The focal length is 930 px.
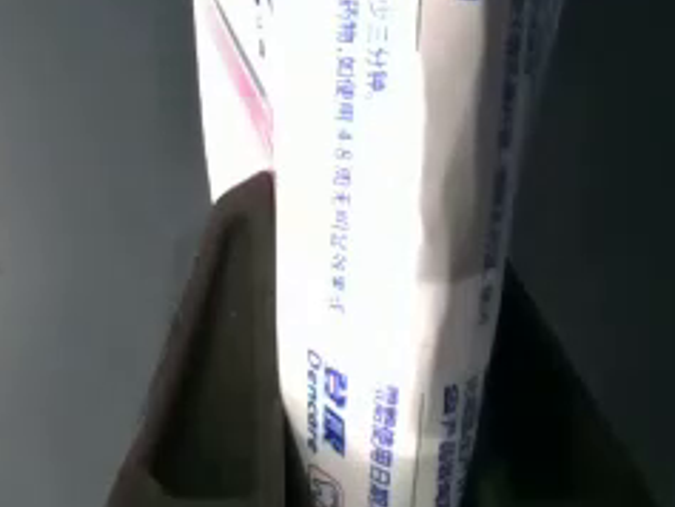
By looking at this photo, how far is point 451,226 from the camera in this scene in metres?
0.064

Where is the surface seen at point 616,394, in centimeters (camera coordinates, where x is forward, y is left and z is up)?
(20.0, -5.9, -3.0)

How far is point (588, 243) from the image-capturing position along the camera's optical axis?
195mm

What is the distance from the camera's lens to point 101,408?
0.171 meters

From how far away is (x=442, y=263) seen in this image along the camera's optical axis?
66mm

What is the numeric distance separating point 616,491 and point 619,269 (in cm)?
12.3

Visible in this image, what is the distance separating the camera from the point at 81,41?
0.162m

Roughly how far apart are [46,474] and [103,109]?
6.8 cm

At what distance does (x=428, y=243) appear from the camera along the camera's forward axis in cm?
6.5

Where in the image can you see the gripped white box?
(371, 160)

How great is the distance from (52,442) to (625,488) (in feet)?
0.391

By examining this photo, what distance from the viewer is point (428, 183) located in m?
0.063

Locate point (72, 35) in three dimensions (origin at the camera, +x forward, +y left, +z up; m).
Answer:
(0.161, 0.047, 0.039)

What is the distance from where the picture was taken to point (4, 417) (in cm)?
16.7
